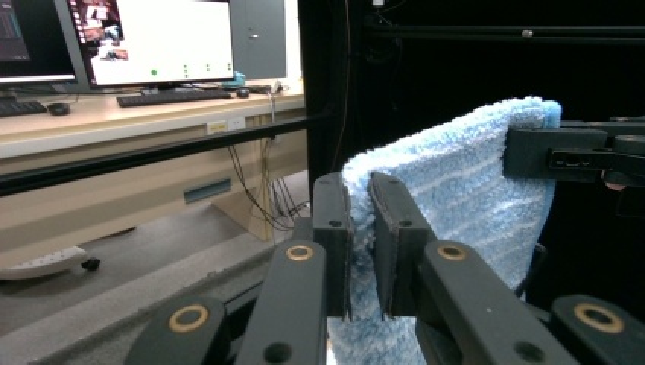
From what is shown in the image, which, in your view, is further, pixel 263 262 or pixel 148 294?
pixel 263 262

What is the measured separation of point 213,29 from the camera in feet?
5.022

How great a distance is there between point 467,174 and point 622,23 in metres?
0.993

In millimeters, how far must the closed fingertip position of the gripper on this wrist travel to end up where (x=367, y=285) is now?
30

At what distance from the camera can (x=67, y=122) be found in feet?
3.444

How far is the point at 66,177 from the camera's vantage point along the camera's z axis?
0.785 metres

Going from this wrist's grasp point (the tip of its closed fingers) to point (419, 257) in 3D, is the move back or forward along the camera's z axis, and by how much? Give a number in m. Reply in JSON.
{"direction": "back", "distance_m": 0.036}

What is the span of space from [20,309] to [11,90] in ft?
2.862

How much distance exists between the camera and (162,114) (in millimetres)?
1203

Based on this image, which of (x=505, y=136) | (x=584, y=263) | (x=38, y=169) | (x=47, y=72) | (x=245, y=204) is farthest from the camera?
(x=245, y=204)

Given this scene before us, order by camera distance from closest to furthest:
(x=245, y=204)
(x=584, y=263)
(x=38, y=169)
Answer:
1. (x=38, y=169)
2. (x=584, y=263)
3. (x=245, y=204)

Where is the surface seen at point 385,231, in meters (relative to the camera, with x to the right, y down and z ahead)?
(0.016, 0.012, 0.083)

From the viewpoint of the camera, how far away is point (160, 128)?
1.183 meters

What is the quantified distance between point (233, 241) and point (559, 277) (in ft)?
4.714

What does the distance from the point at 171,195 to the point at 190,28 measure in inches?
29.73

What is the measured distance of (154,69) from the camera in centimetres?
143.5

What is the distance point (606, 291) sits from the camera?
1071 mm

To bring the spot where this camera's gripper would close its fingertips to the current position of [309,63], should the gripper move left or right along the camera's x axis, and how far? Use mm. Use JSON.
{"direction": "left", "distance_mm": 60}

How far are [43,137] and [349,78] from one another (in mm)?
1011

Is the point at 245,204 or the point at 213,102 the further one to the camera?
the point at 245,204

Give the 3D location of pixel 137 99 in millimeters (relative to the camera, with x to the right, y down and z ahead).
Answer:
(-741, -333, 1313)

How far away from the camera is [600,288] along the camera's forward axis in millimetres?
1080

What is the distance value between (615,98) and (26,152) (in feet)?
5.289

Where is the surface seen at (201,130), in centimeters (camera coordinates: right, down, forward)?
(-47.9, -20.8, 130.0)

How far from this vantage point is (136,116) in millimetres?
1152

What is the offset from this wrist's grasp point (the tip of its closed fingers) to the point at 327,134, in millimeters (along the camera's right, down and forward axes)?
(11, -211, 1282)
